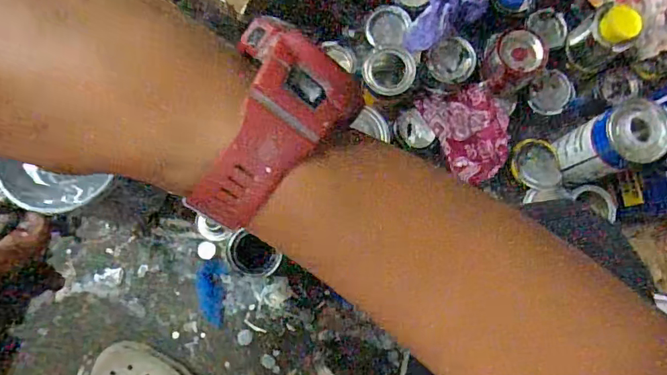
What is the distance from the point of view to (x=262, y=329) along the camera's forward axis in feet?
2.38

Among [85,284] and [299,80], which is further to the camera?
[85,284]

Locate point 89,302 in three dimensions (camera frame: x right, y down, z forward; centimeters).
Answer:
(-37.3, 17.7, 73.4)

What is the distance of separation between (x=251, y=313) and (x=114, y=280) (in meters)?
0.21

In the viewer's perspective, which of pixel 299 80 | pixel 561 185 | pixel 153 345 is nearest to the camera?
pixel 299 80

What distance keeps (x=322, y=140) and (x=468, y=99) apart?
1.877 ft

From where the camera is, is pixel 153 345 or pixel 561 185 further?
pixel 153 345

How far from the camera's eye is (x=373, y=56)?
651 mm

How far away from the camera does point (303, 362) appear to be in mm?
712

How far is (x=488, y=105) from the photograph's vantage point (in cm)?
68.2

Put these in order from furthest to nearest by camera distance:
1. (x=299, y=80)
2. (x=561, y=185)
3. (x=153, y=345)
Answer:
(x=153, y=345)
(x=561, y=185)
(x=299, y=80)

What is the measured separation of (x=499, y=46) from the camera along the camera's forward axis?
0.66 meters

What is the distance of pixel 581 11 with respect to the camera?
2.317 ft

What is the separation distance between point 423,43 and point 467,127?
137 mm

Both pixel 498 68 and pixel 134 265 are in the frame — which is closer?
pixel 498 68

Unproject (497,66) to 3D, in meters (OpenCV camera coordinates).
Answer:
(0.241, -0.178, 0.671)

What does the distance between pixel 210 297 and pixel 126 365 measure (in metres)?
0.14

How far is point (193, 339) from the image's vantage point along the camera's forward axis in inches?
28.43

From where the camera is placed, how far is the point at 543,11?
720 millimetres

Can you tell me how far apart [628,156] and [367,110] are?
1.100 feet

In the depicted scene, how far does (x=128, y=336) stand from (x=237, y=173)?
0.66m

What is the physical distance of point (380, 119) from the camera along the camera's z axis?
633 mm

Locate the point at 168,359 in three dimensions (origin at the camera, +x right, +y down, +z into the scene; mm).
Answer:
(-246, 260, 708)
